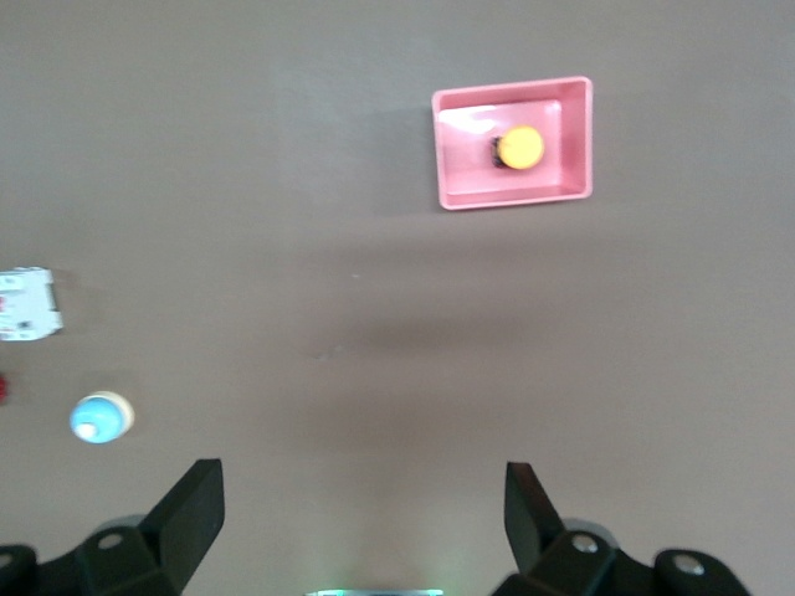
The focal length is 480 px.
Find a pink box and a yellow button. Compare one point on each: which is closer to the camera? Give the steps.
Pink box: at (473, 114), depth ≈ 51.0 cm
Yellow button: at (519, 148), depth ≈ 44.2 cm
Compare the depths: 44.2 < 51.0
Closer: yellow button
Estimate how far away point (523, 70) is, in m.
0.500
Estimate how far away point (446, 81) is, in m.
0.505
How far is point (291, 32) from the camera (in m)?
0.496
